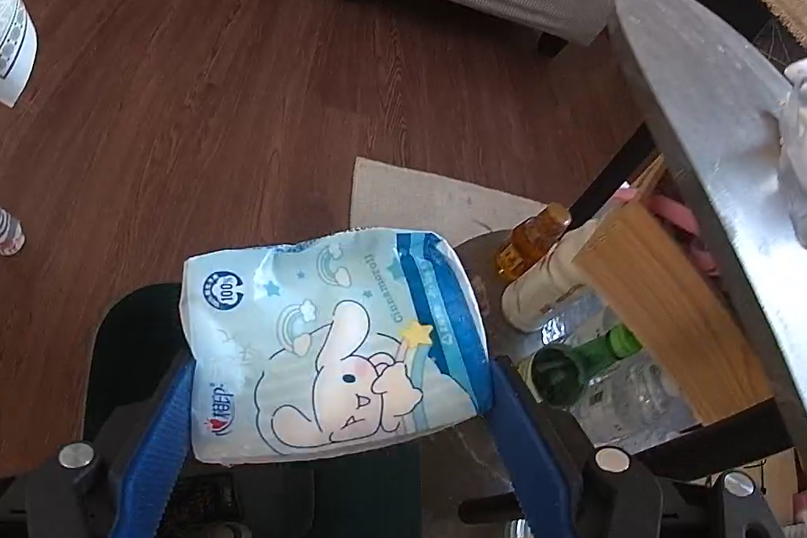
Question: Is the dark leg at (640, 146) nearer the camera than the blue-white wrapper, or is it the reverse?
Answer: blue-white wrapper

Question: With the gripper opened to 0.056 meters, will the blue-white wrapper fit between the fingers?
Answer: no

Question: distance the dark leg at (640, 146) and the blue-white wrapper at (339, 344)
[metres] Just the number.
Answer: 0.464

